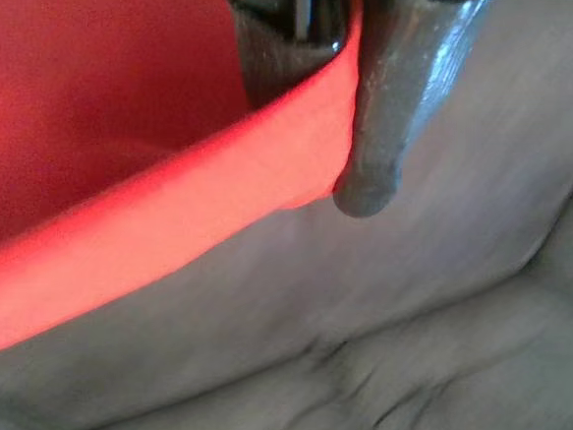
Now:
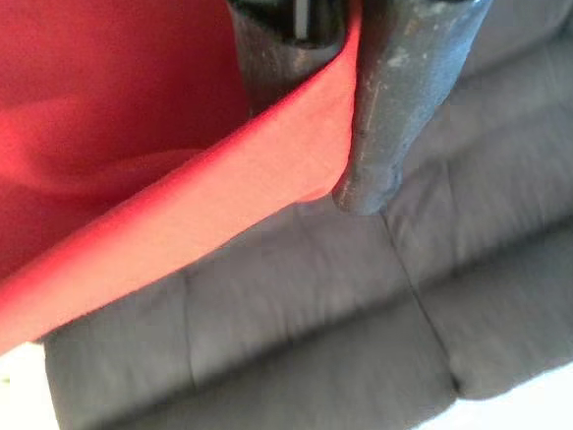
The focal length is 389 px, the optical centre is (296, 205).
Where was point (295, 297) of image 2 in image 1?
out of view
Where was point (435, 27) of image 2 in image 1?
on the gripper
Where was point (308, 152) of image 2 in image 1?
moved
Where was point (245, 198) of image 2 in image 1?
moved
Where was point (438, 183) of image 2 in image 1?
[417, 419]
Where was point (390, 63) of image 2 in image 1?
moved
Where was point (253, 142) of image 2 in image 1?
moved
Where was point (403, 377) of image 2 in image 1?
out of view
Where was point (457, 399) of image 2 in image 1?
out of view
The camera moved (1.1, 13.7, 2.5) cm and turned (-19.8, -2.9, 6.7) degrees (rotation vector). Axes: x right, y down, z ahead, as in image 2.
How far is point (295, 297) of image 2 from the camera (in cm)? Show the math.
In image 1: out of view, so can't triangulate
Depth ≈ 69.6 cm
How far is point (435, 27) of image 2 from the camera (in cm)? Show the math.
In image 1: it moves with the camera, so can't triangulate
Depth ≈ 5.5 cm
